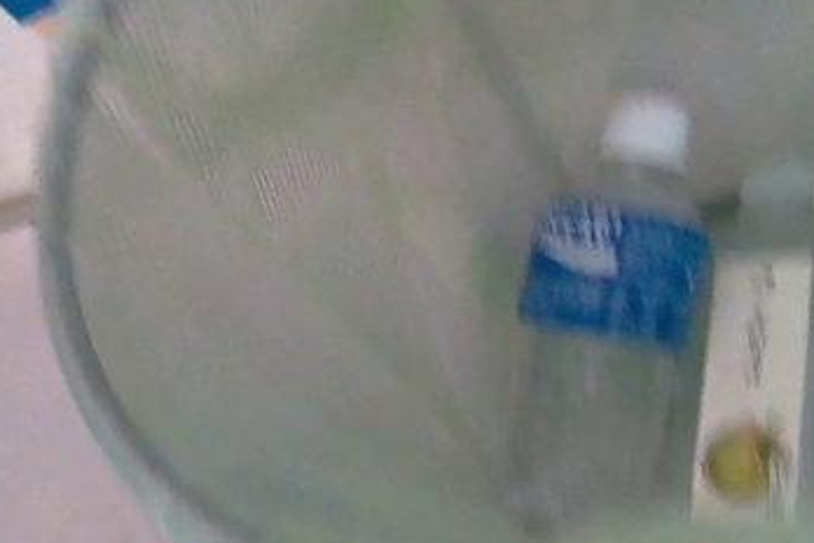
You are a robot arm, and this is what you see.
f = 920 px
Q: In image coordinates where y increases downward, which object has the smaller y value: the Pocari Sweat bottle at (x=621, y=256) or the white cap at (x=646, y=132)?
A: The white cap.
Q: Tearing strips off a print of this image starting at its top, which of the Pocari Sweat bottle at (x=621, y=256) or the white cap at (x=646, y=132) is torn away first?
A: The white cap.
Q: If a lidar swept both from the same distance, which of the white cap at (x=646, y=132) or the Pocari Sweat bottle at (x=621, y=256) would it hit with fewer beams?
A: The white cap.
